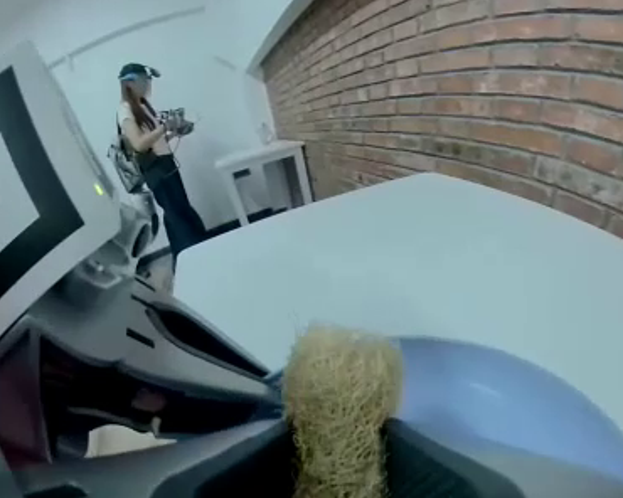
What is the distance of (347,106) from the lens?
112.2 centimetres

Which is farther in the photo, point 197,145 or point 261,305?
point 197,145

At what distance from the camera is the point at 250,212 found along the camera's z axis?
2.914m

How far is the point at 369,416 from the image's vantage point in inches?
3.19

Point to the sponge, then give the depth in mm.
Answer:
(339, 406), 79 mm

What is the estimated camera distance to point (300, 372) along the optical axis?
3.38 inches

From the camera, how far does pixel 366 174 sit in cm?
117.8

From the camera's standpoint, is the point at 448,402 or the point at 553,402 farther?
the point at 448,402

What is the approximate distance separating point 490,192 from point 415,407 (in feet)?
1.588

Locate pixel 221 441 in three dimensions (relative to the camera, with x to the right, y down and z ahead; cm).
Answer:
(-2.8, 5.5, 6.0)

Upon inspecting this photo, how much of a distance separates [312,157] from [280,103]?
70.1 cm

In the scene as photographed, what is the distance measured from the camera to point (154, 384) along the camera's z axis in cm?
7.3

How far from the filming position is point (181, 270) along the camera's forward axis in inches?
15.64

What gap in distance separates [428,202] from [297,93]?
5.148 feet

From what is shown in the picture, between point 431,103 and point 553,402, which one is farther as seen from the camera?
point 431,103

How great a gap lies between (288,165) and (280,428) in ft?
7.910

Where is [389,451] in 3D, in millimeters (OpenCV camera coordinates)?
(29, 77, 75)

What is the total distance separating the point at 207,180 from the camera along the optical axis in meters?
2.525
